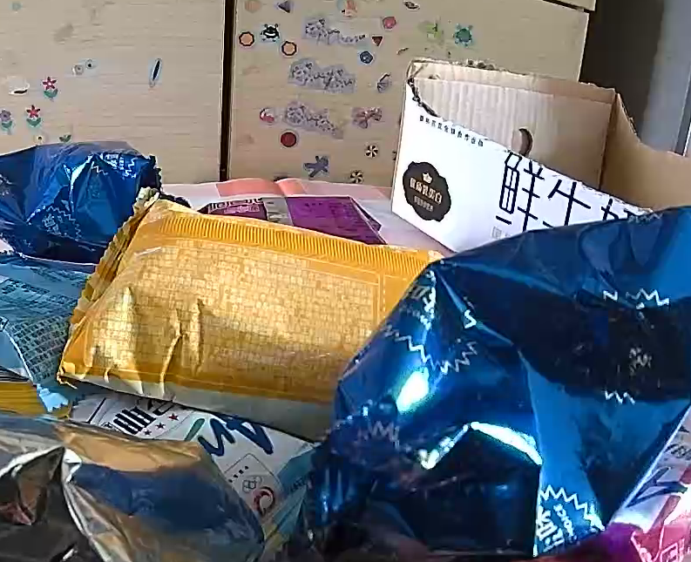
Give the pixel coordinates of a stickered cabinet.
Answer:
(197, 57)

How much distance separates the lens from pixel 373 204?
40.5 centimetres

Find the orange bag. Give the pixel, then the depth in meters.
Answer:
[241,310], 0.163 meters

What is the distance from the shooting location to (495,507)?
0.083 meters

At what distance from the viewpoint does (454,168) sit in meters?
0.314

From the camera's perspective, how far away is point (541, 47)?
44.5cm

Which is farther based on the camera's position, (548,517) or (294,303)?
(294,303)

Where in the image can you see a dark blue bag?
(536, 379)

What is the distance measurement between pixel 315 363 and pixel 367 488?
0.072 m

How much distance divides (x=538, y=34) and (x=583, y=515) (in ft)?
1.414

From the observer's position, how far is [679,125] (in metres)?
0.465

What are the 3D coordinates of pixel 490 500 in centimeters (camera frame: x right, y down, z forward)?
(2.1, 2.9, 8.3)

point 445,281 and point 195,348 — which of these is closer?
point 445,281

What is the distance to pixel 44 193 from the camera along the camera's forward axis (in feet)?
0.655

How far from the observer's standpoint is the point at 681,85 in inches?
17.90

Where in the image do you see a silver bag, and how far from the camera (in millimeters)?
(5,502), 69 millimeters

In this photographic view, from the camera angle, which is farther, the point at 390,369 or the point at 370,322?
the point at 370,322

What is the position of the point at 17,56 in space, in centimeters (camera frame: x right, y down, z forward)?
(-19.7, -15.1, 35.7)

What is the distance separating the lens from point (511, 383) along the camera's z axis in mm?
86

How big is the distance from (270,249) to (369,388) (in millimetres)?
96
